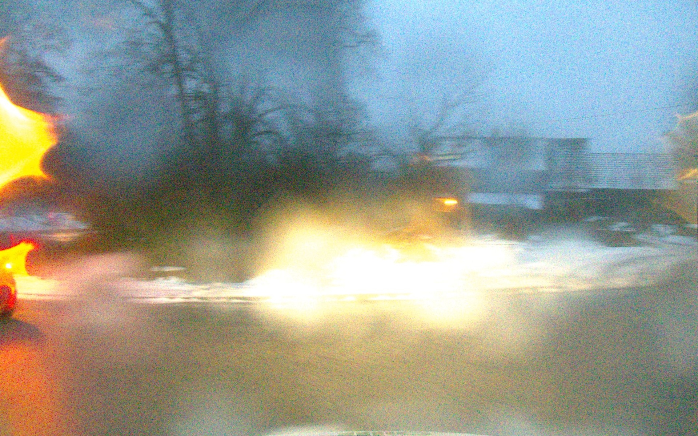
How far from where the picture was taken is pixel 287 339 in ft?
25.7

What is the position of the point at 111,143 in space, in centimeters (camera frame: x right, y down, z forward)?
(-978, -273, 2356)

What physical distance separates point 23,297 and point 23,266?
0.52m

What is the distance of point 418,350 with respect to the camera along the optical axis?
6946 mm

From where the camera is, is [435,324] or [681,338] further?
[435,324]

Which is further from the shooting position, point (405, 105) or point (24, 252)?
point (405, 105)

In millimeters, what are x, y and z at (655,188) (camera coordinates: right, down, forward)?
(32074, -2639, 62629)

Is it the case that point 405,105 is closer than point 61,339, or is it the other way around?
point 61,339

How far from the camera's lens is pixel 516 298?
458 inches

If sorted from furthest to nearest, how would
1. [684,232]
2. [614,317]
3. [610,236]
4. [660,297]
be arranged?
1. [684,232]
2. [610,236]
3. [660,297]
4. [614,317]

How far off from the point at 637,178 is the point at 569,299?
60.7 metres

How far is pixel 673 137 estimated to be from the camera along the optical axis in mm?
46303

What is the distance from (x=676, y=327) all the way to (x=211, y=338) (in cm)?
622

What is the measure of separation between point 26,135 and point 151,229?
1283 cm

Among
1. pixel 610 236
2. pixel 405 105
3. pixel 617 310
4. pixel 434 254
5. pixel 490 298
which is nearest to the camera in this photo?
pixel 617 310

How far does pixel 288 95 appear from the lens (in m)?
27.5

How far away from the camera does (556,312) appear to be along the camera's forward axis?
8.96 metres

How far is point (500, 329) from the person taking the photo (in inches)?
308

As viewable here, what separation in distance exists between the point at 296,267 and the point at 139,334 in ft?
24.8

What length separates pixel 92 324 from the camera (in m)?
9.87

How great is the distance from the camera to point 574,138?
189ft

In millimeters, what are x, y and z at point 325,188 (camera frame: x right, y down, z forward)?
(-1325, -1141, 27126)

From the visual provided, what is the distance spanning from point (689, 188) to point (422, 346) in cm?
4034
